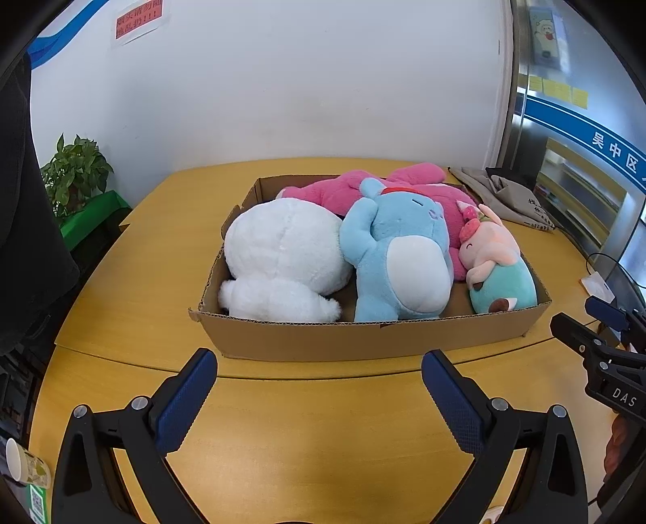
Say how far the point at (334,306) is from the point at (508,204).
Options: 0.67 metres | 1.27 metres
0.67 metres
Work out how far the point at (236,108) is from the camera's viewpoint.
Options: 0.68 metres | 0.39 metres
0.68 metres
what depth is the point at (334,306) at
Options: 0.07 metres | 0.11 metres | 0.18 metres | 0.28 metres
0.28 metres
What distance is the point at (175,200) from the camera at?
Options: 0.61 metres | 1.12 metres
0.61 metres
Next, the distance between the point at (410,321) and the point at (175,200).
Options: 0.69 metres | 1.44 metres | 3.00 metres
0.69 metres
